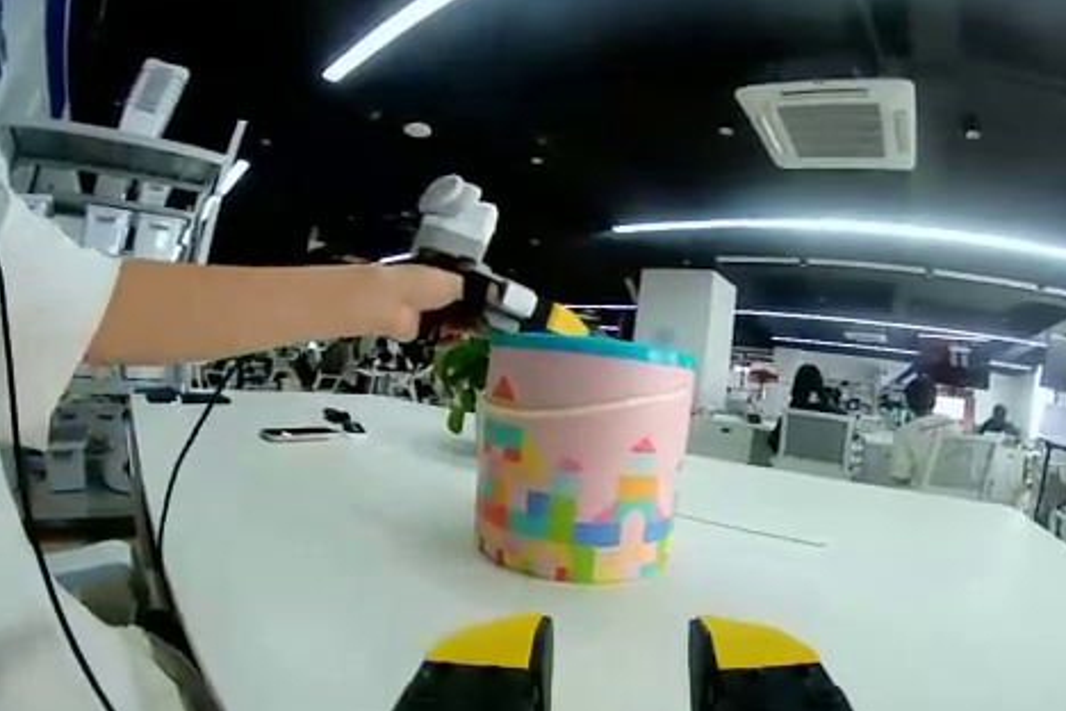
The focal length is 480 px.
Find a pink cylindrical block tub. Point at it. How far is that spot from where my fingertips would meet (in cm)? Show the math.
Where the fingertips would meet: at (640, 597), depth ≈ 12.8 cm
Pink cylindrical block tub: at (581, 415), depth ≈ 37.4 cm
Ahead = object depth − fingertip depth = 37.4 − 12.8 = 24.6 cm
Right of the fingertips ≈ -2.6 cm
Down from the fingertips ≈ -4.5 cm
Straight-line distance = √(ahead² + right² + down²) = √(24.6² + (-2.6)² + (-4.5)²) = 25.1 cm
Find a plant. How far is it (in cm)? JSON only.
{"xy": [461, 370], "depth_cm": 86.5}
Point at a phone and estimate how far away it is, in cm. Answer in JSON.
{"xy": [304, 434], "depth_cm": 79.8}
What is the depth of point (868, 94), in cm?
173.0
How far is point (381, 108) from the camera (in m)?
2.719
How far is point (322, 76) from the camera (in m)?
2.019
